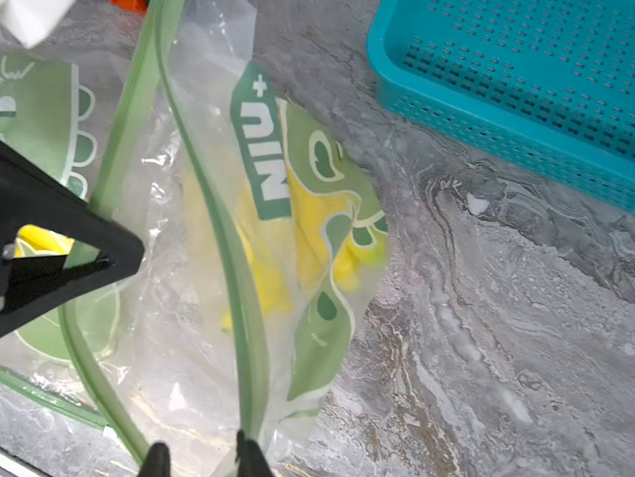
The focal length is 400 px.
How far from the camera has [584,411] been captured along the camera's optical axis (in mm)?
452

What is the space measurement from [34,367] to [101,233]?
0.295 metres

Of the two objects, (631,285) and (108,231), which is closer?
(108,231)

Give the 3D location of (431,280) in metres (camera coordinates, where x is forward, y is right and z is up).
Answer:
(0.436, 0.105, -0.039)

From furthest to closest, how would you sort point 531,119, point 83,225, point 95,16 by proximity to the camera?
point 531,119 > point 95,16 > point 83,225

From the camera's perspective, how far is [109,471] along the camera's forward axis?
343 millimetres

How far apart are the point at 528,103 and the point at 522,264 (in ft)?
0.508

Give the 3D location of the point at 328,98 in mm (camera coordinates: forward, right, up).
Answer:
(440, 7, 139)

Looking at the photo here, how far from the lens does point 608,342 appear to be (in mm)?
468

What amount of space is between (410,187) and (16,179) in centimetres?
38.3

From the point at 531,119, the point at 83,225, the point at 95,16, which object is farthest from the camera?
the point at 531,119

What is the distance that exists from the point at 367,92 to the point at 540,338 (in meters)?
0.282

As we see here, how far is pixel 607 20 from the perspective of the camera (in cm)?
51.4

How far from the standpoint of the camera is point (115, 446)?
13.66 inches

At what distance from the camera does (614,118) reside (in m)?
0.497

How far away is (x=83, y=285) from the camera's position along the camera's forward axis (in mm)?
149

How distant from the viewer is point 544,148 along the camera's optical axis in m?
0.355

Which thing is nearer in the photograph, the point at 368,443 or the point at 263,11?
the point at 368,443

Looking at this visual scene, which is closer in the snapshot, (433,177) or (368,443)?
(368,443)

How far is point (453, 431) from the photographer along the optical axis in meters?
0.420

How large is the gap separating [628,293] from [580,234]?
2.61 inches

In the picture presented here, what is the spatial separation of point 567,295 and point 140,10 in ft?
1.667

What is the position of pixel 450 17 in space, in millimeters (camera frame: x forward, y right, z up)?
(478, 132, 220)
